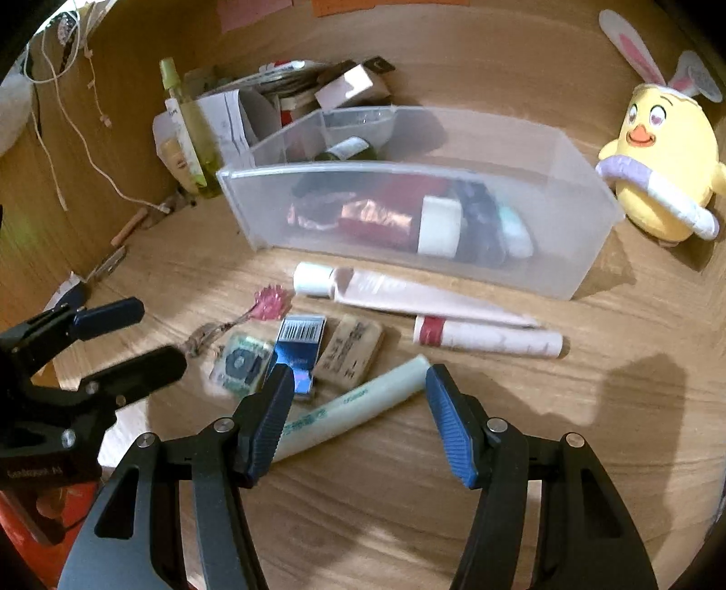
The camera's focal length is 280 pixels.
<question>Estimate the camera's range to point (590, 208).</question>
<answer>3.9 inches</answer>
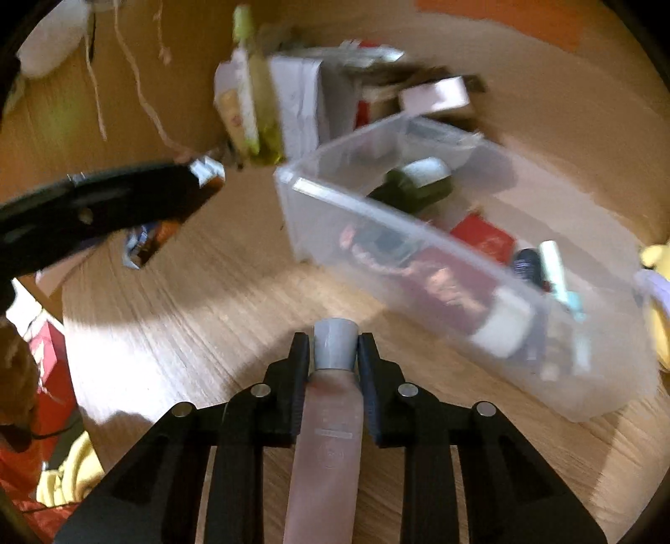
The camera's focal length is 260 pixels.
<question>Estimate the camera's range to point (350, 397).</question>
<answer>4.0 inches</answer>
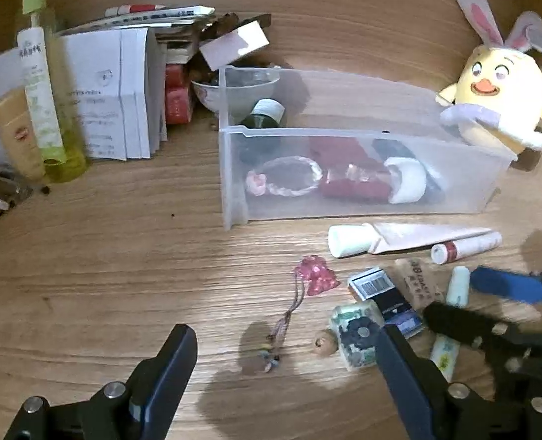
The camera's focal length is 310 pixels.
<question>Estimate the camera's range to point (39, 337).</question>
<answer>5.5 inches</answer>
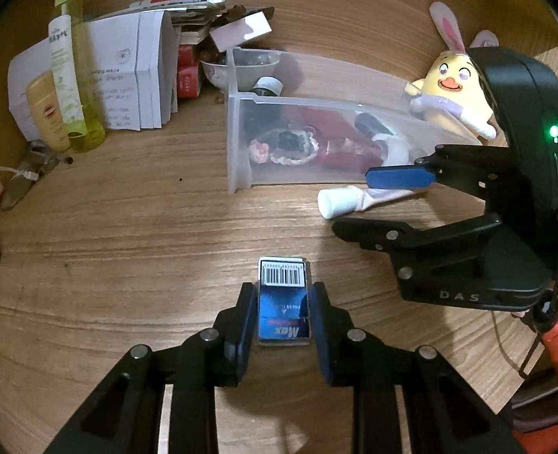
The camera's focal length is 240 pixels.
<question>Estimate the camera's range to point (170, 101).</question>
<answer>8.9 inches</answer>
